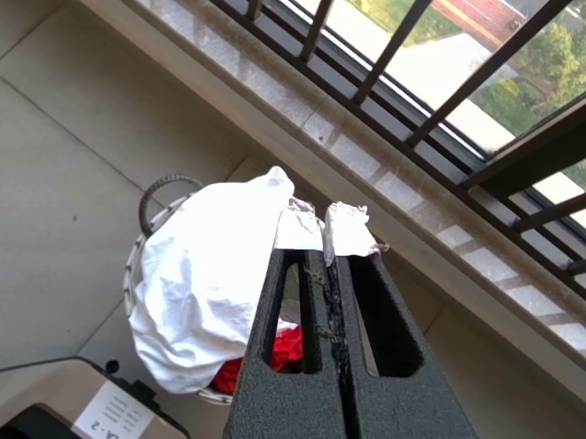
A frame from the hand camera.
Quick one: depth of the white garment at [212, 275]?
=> About 70.5 cm from the camera.
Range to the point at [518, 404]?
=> Estimated at 103.0 cm.
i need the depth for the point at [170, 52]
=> That's 91.4 cm.
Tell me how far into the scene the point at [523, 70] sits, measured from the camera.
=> About 64.5 cm.
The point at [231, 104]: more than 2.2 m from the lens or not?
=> No.
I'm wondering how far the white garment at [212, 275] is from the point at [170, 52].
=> The distance is about 44.7 cm.
